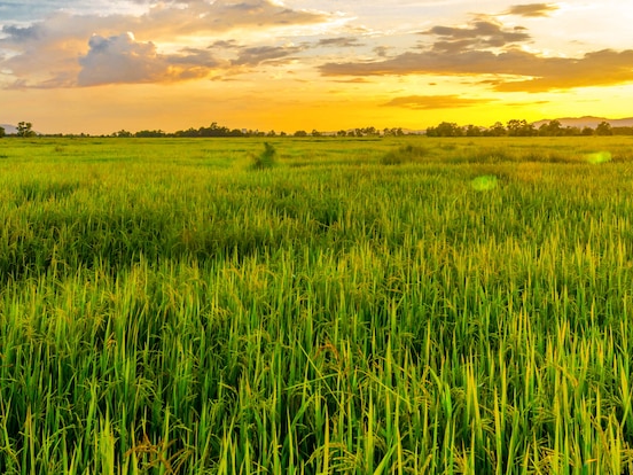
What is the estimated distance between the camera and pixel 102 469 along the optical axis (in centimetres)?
136

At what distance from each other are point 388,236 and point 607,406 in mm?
2971

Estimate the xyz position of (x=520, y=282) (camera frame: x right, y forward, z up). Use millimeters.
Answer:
(1297, 3178, -289)

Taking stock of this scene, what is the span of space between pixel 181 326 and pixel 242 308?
0.31 m

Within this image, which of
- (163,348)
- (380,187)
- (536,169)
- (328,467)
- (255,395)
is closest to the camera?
(328,467)

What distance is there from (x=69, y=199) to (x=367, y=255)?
441cm

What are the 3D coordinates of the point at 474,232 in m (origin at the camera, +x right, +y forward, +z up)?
(1.51, 4.77, 0.05)

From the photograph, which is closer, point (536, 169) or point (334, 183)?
point (334, 183)

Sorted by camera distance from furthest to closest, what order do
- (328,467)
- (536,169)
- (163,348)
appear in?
(536,169) → (163,348) → (328,467)

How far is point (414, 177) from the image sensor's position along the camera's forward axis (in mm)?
9659

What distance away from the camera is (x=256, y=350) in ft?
6.76

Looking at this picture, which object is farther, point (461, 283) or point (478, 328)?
point (461, 283)

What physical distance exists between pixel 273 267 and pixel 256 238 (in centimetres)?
116

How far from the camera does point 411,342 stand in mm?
2188

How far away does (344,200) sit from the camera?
6.61 metres

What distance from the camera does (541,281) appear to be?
3.16 meters

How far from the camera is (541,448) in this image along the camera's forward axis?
1363 millimetres

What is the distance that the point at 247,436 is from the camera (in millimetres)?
1429

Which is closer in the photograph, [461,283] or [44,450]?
[44,450]

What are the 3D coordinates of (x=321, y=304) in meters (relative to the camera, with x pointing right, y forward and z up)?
(0.03, 2.64, -0.36)

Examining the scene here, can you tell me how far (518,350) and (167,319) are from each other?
1.70 meters

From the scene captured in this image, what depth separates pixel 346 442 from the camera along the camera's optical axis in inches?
58.2

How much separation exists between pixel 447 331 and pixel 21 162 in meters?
17.6
